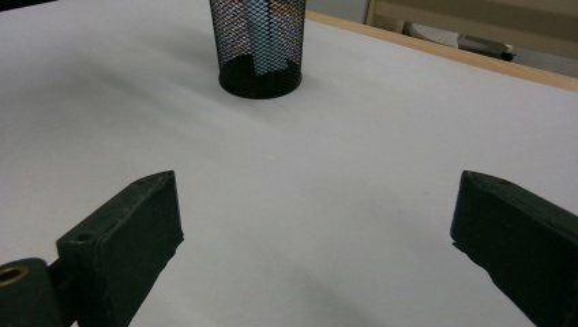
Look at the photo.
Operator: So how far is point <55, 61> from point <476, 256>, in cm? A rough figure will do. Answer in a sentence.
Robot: The distance from point <55, 61> to point <476, 256> is 41 centimeters.
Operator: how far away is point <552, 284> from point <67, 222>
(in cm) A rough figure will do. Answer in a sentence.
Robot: The direct distance between point <67, 222> and point <552, 284> works out to 22 centimeters.
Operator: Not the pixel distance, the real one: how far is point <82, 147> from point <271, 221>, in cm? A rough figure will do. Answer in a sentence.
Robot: Taking depth into account, point <82, 147> and point <271, 221> are 16 centimeters apart.
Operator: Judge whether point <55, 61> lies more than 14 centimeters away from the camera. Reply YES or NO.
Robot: YES.
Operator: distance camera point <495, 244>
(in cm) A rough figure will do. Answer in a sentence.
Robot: Measured from the camera, point <495, 244> is 8 centimeters away.
